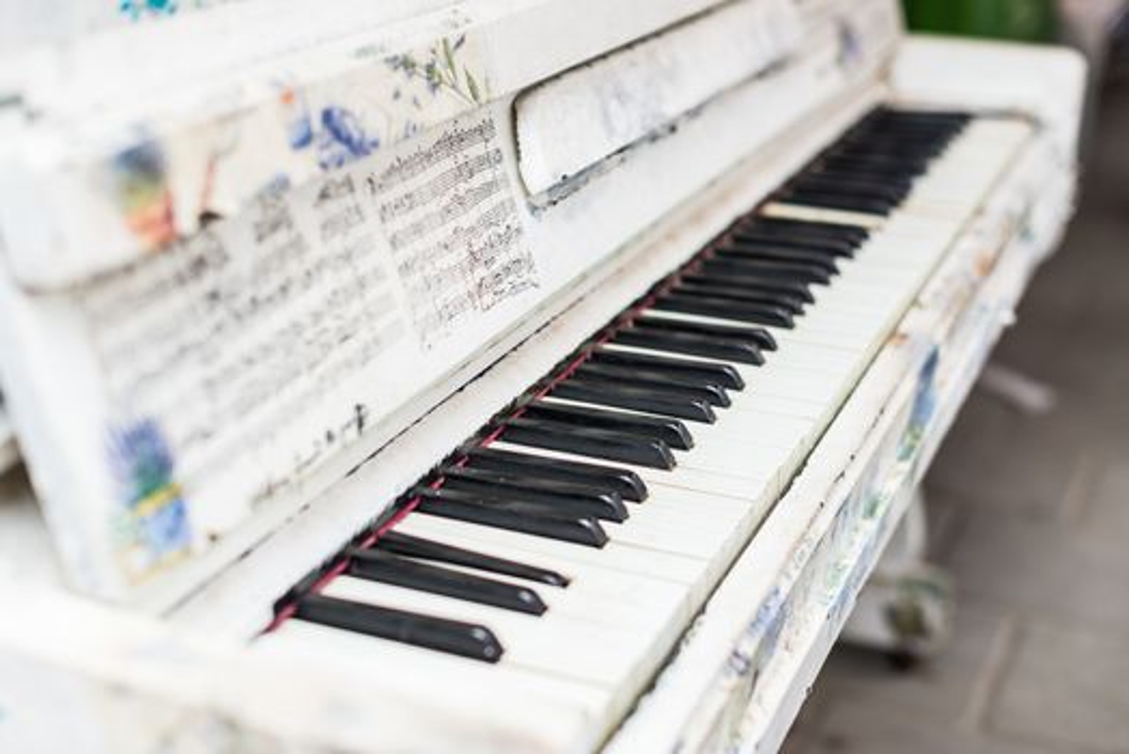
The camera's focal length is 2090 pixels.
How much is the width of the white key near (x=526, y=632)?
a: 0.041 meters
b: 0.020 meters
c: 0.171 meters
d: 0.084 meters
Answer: b
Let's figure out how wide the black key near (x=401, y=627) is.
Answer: 0.012 meters
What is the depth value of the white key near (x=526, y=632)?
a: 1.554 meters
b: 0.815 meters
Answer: b
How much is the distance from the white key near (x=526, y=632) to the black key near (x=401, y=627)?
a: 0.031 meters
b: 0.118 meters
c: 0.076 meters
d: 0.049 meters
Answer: d
